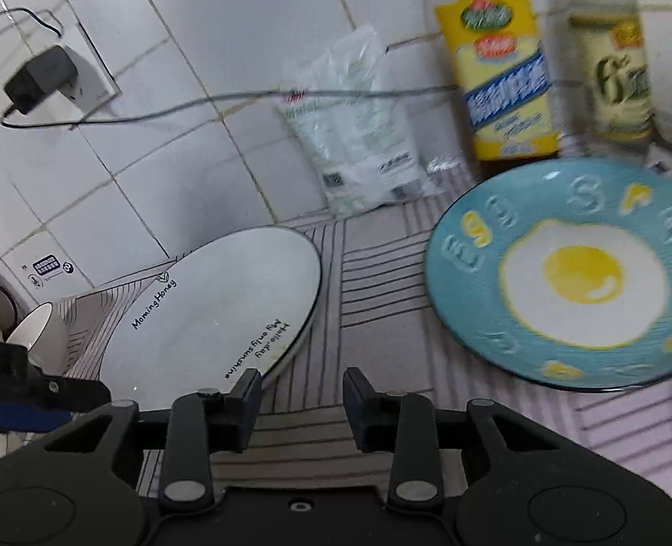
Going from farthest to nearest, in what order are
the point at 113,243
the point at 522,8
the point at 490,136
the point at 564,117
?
the point at 113,243, the point at 564,117, the point at 490,136, the point at 522,8

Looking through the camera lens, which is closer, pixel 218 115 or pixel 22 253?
pixel 218 115

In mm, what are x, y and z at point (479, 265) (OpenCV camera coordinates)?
(92, -6, 239)

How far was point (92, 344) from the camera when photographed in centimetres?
37.1

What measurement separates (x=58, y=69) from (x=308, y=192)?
28.3cm

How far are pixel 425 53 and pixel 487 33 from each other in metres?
0.087

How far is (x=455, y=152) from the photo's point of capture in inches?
14.00

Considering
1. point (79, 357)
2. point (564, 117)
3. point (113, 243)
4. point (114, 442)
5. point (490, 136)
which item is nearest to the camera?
point (114, 442)

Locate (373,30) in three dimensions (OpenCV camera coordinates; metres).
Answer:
(0.034, -0.195, 0.271)

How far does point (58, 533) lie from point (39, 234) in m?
0.538

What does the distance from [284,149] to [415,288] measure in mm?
194

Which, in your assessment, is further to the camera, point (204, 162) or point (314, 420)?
point (204, 162)

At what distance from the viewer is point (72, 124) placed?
330mm

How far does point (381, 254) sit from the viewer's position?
0.983ft

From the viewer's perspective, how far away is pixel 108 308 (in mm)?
414

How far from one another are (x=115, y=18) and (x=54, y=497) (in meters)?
0.387

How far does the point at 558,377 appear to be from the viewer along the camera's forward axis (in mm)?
149

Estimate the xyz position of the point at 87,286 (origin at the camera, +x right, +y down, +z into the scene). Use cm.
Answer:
(-35.3, 1.6, 48.0)

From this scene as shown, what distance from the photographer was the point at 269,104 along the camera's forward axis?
0.334 metres

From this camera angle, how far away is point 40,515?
38 mm

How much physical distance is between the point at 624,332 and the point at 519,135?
0.166m

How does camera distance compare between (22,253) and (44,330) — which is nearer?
(44,330)

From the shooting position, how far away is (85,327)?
1.329ft
